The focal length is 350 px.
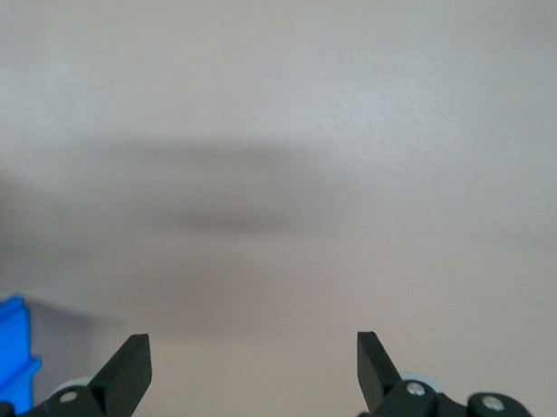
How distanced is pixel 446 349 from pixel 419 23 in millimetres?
491

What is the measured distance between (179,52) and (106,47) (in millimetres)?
107

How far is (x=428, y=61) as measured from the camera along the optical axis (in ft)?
1.54

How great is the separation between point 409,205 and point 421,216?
0.080 feet

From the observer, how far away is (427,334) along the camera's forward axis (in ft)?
1.82

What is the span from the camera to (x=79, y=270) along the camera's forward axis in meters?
0.57

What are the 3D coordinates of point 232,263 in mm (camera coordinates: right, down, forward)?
(-73, 87, 553)

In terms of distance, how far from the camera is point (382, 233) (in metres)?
0.53

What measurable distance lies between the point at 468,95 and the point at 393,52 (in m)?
0.12

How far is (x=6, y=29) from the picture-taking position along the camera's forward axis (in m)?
0.50

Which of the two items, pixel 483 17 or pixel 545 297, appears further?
pixel 545 297

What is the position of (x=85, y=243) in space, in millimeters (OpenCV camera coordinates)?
(-312, 57, 563)

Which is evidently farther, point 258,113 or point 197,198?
point 197,198

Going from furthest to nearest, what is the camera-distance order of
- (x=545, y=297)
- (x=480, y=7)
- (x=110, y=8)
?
(x=545, y=297)
(x=110, y=8)
(x=480, y=7)

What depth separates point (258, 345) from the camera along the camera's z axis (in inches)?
22.88

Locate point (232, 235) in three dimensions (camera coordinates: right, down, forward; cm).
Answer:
(-7.2, 4.2, 54.3)

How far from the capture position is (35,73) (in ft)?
1.67

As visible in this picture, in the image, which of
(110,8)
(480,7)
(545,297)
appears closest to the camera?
(480,7)

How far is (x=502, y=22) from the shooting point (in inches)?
17.90

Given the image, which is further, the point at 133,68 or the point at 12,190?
the point at 12,190

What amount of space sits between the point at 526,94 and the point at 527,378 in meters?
0.44

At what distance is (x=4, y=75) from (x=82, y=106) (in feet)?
0.40

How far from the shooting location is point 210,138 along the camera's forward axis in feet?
1.68
